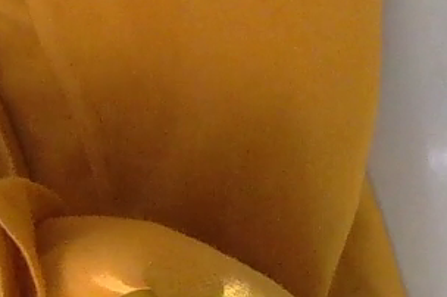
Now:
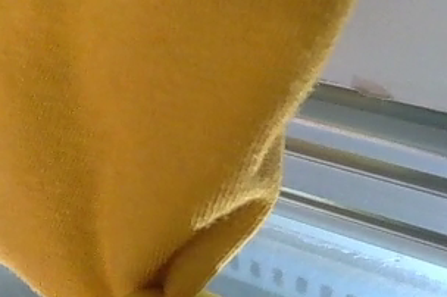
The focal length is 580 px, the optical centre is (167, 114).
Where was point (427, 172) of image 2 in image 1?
out of view
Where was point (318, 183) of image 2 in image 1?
out of view
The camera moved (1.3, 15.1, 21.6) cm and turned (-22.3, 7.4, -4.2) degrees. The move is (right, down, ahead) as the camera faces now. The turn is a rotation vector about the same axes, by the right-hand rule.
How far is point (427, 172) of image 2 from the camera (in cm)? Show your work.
Same point in image 1: out of view, so can't triangulate
Estimated depth ≈ 17.1 cm
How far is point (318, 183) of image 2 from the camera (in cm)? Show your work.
Same point in image 1: out of view, so can't triangulate
Estimated depth ≈ 19.9 cm
